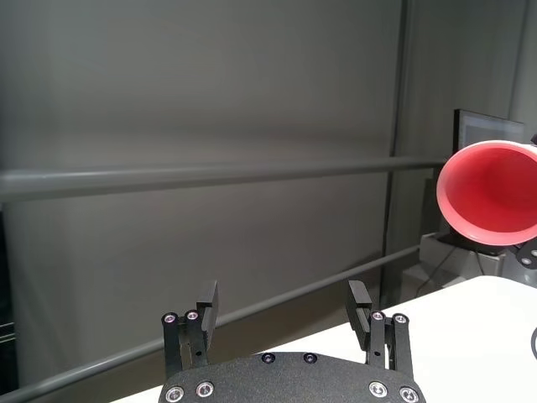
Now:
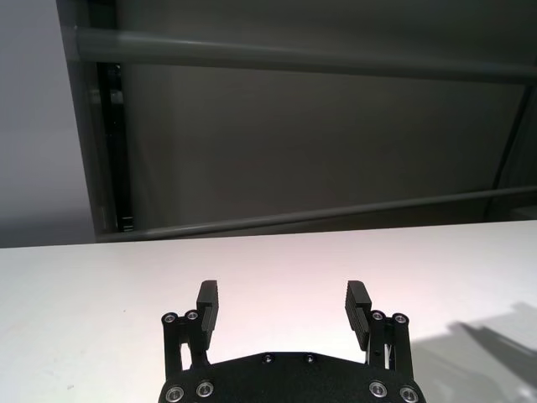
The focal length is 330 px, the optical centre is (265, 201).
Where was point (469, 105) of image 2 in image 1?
[350, 188]
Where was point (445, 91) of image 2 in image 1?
[329, 180]
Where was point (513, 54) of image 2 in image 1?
[372, 146]
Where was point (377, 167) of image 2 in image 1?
[285, 255]
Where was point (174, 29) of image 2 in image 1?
[67, 155]
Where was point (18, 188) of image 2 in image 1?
out of view
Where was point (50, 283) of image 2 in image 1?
out of view
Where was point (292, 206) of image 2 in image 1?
hidden
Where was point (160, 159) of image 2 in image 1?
[54, 290]
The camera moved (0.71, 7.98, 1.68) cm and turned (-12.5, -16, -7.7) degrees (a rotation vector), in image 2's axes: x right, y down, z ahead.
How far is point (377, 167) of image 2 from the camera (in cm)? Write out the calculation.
Same point in image 1: (285, 255)
Lens distortion: small
Corrected for the turn = (285, 255) rotated by (12.5, 16, 7.7) degrees = (378, 192)
Disparity in y = 192 - 167 = 25 px
Pixels from centre = 192 - 201 = -9 px
Depth = (focal length × move down - pixels from centre × move ahead) / disparity = (330 × 7.98 - (-9) × 1.68) / 25 = (2633.4 - (-15.12)) / 25 = 2648.52 / 25 = 105.9 cm
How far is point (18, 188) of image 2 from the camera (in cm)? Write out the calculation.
Same point in image 1: out of view, so can't triangulate
Depth by eye ≈ 40.4 cm
